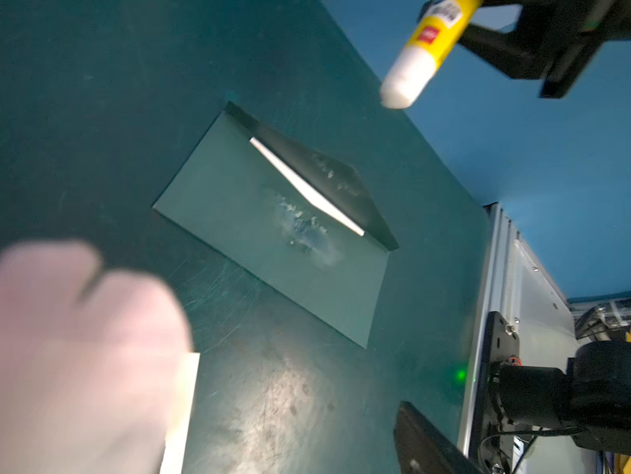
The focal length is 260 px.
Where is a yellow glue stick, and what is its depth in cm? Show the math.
Pixel: (447, 17)
Opposite edges: (410, 38), (444, 59)
Size in pixels = sqrt((444 - 410)^2 + (59 - 38)^2) = 40 px
Actual size ≈ 2.4 cm
Distance from the camera = focal length * actual size / size in pixels = 260 * 2.4 / 40 = 15.6 cm
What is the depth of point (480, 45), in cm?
17.5
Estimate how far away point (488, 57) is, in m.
0.177
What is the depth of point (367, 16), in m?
0.340
